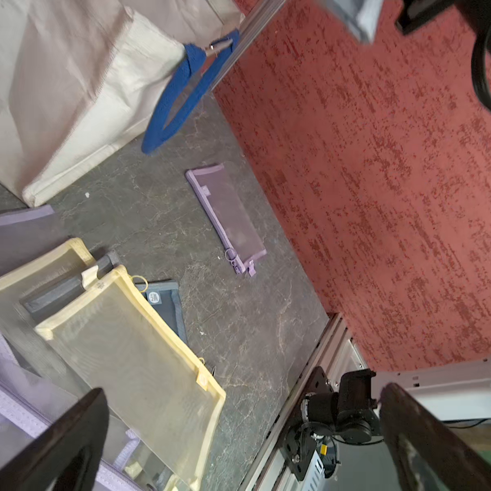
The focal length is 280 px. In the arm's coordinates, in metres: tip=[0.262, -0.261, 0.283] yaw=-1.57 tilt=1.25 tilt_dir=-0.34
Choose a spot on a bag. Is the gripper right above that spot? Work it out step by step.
Bag: pixel (39, 80)
Where the gripper would land: (34, 438)
Error right in the image ≈ -0.123 m
Error up in the image ≈ 0.241 m
Image right, in the arm's axes = (cos(yaw), sin(yaw)) = (cos(-1.57), sin(-1.57)) = (0.001, -1.000)
Image up, in the arm's axes = (-sin(yaw), cos(yaw)) = (1.000, 0.001)
Move = error right × image right + error up × image up = -0.123 × (0.001, -1.000) + 0.241 × (1.000, 0.001) = (0.241, 0.123) m
New position = tip + move = (0.262, -0.261) + (0.241, 0.123) = (0.503, -0.138) m
Length of the move = √(0.241² + 0.123²) = 0.271 m
Lined up (within 0.02 m)? 0.271 ≥ 0.02, so no
